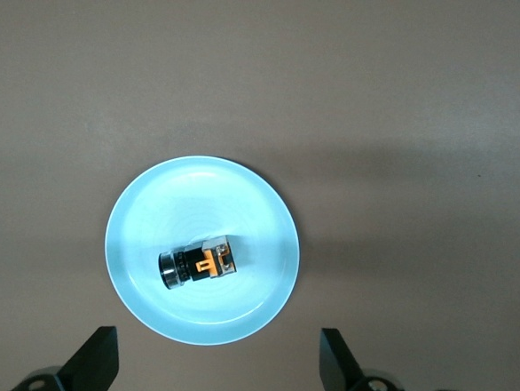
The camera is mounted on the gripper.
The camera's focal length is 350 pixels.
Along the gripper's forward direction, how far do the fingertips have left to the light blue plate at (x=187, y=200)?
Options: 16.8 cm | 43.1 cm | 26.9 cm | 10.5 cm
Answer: 16.8 cm
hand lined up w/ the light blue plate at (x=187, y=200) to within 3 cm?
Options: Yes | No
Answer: No
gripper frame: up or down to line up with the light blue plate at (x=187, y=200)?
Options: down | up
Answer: up
